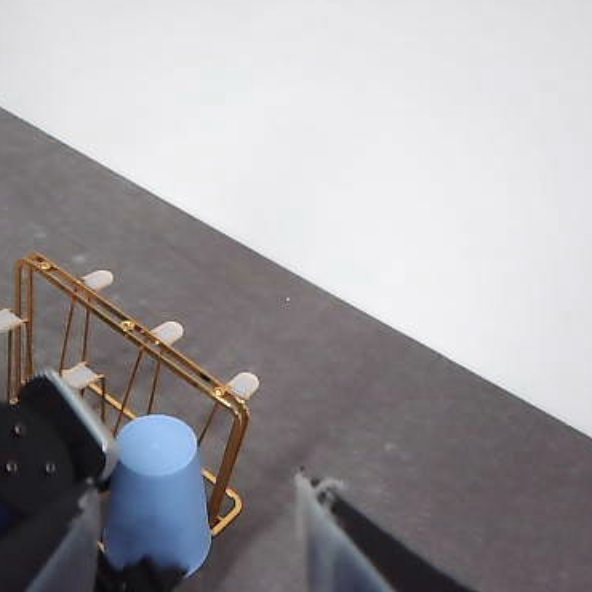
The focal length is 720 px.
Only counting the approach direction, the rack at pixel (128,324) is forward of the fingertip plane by 38 cm.
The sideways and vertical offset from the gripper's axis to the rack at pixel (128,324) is 6 cm left and 9 cm down.
